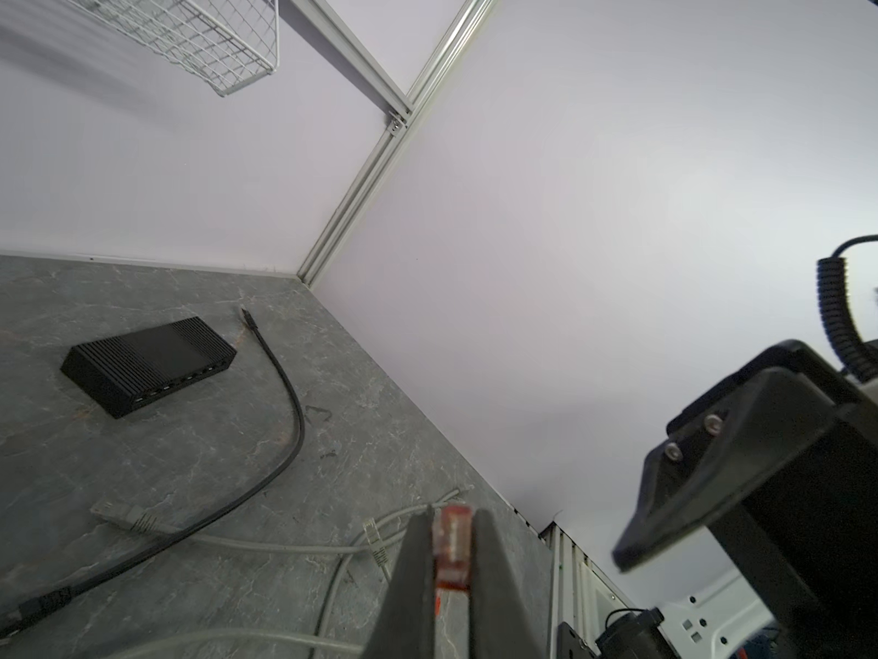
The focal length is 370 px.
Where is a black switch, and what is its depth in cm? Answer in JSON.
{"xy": [148, 366], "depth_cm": 36.1}
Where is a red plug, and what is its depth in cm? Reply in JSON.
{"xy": [454, 548], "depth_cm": 8.0}
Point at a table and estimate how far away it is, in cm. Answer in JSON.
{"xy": [23, 456], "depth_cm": 27.1}
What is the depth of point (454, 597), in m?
0.07
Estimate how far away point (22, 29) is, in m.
0.32
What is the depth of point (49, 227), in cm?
42.3
